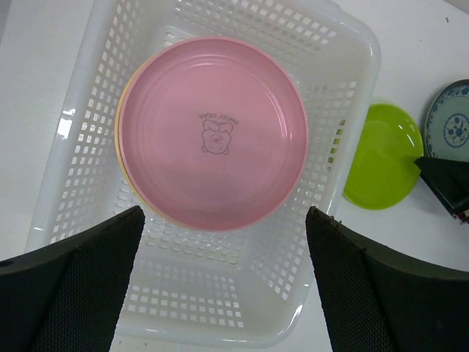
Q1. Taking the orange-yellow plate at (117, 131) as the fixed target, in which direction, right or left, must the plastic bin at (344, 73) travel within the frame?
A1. left

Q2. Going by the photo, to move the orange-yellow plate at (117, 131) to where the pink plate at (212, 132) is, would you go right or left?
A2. right

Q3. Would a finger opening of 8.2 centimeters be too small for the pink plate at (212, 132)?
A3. yep

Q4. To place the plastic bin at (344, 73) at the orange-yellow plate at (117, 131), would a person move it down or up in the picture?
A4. down

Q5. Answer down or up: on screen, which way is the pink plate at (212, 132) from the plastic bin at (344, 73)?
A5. down

